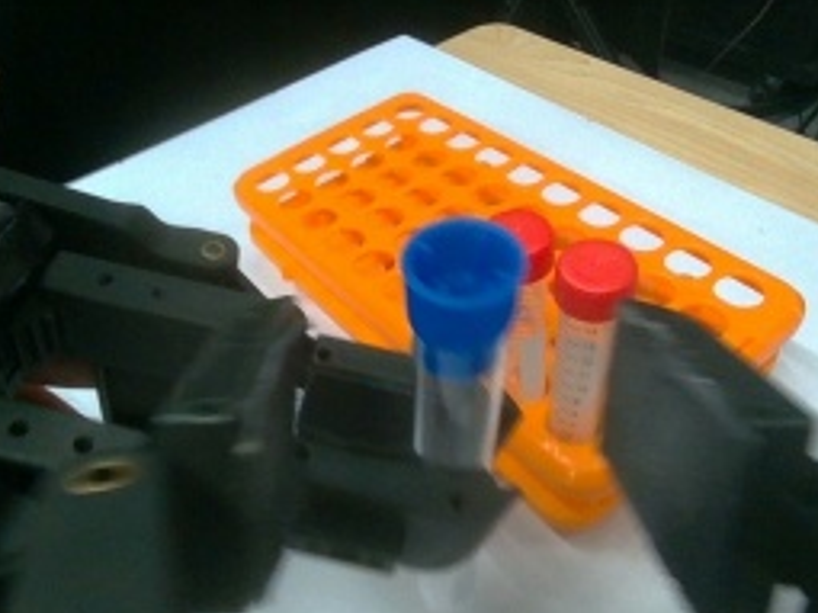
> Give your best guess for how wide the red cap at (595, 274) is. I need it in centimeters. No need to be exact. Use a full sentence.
Width-wise, the red cap at (595, 274) comes in at 2 cm.
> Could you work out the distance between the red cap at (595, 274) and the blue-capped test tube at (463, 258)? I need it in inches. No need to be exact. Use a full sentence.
distance from the red cap at (595, 274) to the blue-capped test tube at (463, 258) is roughly 4 in
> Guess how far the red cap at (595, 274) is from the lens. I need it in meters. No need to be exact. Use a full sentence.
From where the picture was taken, the red cap at (595, 274) is about 0.18 m away.
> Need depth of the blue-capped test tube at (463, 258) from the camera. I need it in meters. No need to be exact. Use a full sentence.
Looking through the camera, the blue-capped test tube at (463, 258) is about 0.09 m away.
